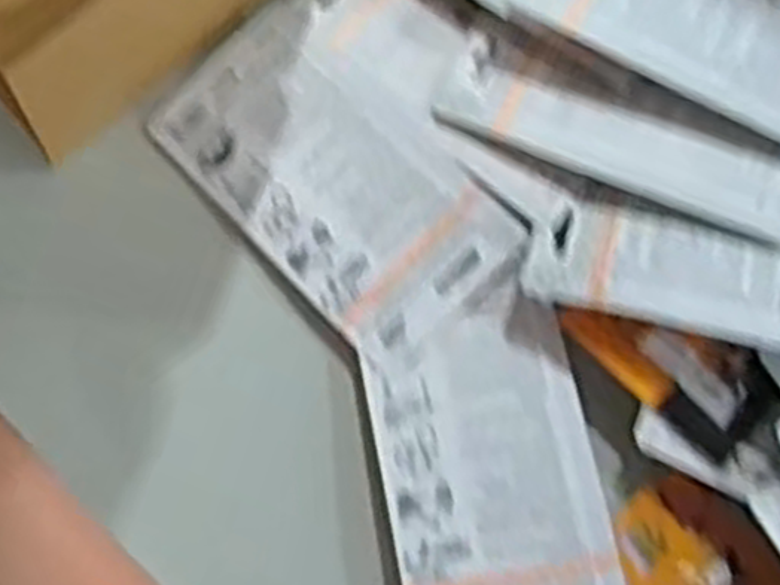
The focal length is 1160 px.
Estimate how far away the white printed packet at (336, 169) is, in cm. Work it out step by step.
Opposite edges: (216, 51), (454, 311)
True size ≈ 19.7 cm
Size in pixels = √((454 - 216)² + (311 - 51)²) = 352 px
Distance from the camera = focal length × true size / size in pixels = 1160 × 19.7 / 352 = 64.9 cm
